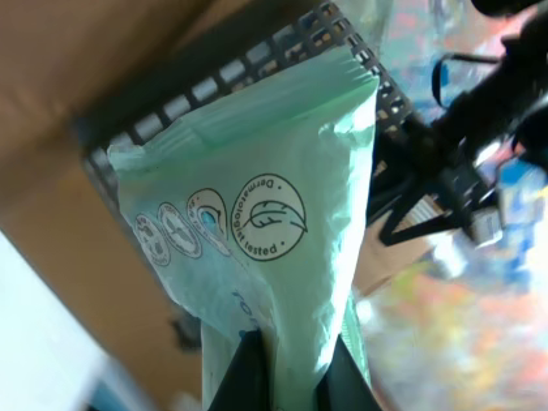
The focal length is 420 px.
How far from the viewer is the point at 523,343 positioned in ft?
3.825

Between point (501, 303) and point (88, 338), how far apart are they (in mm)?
1033

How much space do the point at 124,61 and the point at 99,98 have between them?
0.087m

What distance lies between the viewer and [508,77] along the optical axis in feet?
1.162

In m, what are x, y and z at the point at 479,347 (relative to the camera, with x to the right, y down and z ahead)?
(0.563, 0.389, 1.142)

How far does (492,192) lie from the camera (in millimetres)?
389

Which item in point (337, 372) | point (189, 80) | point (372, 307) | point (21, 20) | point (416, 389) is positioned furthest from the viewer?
point (416, 389)

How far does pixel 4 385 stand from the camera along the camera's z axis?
61.3 centimetres

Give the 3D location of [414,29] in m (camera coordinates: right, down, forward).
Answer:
(0.285, -0.357, 0.848)

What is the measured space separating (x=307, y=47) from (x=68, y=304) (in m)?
0.709

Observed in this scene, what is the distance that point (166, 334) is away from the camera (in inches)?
35.90

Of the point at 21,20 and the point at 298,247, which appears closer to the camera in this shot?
the point at 298,247

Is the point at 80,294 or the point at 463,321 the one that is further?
the point at 463,321

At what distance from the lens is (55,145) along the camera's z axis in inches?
21.77

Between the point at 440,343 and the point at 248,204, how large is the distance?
3.891 ft

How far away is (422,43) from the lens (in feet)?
2.809

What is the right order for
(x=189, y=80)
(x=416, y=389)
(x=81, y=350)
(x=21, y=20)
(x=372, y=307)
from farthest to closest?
(x=416, y=389), (x=372, y=307), (x=81, y=350), (x=189, y=80), (x=21, y=20)

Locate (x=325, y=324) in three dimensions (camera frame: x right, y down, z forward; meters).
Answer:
(0.009, 0.021, 0.074)

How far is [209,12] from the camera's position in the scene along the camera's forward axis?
417mm

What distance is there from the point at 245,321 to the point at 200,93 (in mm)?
394

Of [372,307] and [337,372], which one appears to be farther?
[372,307]

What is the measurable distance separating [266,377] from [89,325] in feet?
2.991

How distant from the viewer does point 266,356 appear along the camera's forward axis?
0.079 metres
